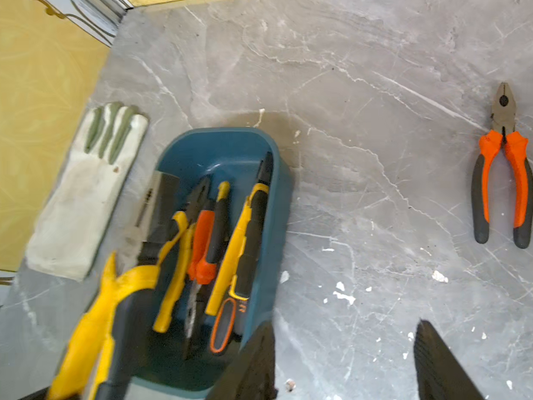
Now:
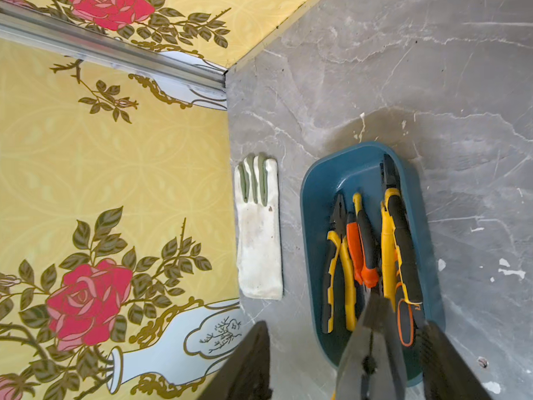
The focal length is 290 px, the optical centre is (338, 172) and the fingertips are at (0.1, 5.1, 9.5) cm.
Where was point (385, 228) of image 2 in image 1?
[241, 223]
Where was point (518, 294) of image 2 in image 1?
[343, 318]
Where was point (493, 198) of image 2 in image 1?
[350, 225]
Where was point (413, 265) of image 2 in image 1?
[252, 259]
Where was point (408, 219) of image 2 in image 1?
[266, 214]
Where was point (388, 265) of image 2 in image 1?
[229, 261]
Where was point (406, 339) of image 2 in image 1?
[217, 344]
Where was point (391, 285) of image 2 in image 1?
[224, 282]
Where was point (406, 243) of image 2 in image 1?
[255, 237]
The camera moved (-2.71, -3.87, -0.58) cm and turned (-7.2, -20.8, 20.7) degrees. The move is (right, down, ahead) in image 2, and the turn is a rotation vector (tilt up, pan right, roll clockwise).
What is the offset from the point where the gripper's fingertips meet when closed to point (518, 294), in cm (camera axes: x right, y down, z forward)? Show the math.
In image 1: (343, 318)
Lens distortion: small
With the camera's turn undone = (343, 318) rotated by (7.2, 20.8, -20.7) degrees = (498, 257)
Shift in y = 257 - 294 = -37 px
Pixels from centre = 257 - 172 = 85 px
Depth = (focal length × move down - pixels from centre × move ahead) / shift = (290 × (-3.87) - 85 × (-0.58)) / (-37) = (-1122.3 - (-49.3)) / (-37) = -1073 / (-37) = 29.0 cm
Right of the camera ≈ 18.1 cm
Down from the camera ≈ 11.3 cm
From the fingertips = (right, down, depth) - fingertips = (18.1, 11.3, 29.0) - (0.1, 5.1, 9.5) = (18.0, 6.2, 19.5) cm
If I closed now, would that point be between the fingertips? no
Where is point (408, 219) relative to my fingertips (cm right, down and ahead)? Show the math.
In image 1: (266, 214)
Lens distortion: small
With the camera's turn undone = (266, 214) rotated by (7.2, 20.8, -20.7) degrees = (383, 181)
Shift in y = 181 - 219 = -38 px
Pixels from centre = 181 - 172 = 9 px
Depth = (focal length × move down - pixels from centre × move ahead) / shift = (290 × (-3.87) - 9 × (-0.58)) / (-38) = (-1122.3 - (-5.22)) / (-38) = -1117.08 / (-38) = 29.4 cm
Right of the camera ≈ 7.1 cm
Down from the camera ≈ 4.4 cm
From the fingertips = (right, down, depth) - fingertips = (7.1, 4.4, 29.4) - (0.1, 5.1, 9.5) = (7.0, -0.7, 19.9) cm
If I closed now, would that point be between the fingertips? no
